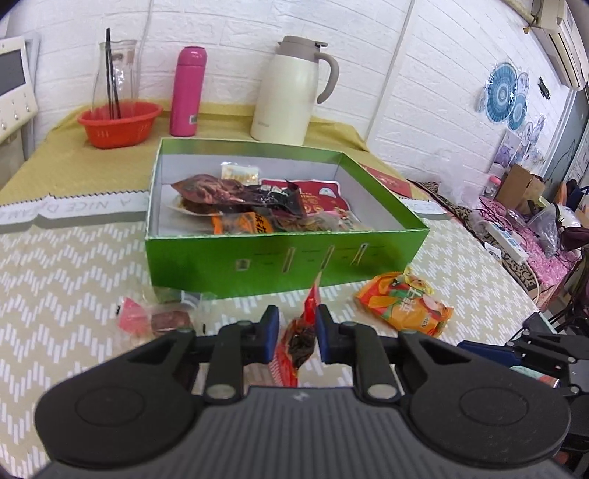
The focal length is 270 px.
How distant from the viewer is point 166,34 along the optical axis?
411 millimetres

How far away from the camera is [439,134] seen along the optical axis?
0.90 meters

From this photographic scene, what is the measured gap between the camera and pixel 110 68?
32.0cm

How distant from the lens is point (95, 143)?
0.38 m

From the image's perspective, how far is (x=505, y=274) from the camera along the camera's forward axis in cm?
40.2

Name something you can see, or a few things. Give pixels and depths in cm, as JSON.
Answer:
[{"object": "red basket", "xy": [120, 123], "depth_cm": 36.2}, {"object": "cream jug", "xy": [291, 92], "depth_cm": 51.8}, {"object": "red snack packet", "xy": [300, 339], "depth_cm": 15.1}, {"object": "pink bottle", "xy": [188, 96], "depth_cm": 46.3}]

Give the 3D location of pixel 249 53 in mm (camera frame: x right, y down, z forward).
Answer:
(-127, -448, 518)

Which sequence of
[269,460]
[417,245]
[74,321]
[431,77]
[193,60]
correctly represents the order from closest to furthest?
[269,460] → [74,321] → [417,245] → [193,60] → [431,77]

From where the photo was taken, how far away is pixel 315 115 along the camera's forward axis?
0.69 m

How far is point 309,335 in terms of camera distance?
0.15m

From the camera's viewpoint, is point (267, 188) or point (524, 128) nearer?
point (267, 188)

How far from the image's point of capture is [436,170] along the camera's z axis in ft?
3.25

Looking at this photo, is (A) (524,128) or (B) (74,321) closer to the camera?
(B) (74,321)

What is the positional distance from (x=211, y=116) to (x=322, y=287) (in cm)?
52.5

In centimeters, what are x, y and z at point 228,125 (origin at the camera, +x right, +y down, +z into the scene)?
(-18.1, -28.8, 60.2)

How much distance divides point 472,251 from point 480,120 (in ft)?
2.85

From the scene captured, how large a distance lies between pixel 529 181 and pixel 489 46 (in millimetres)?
754

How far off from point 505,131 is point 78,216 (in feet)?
5.28
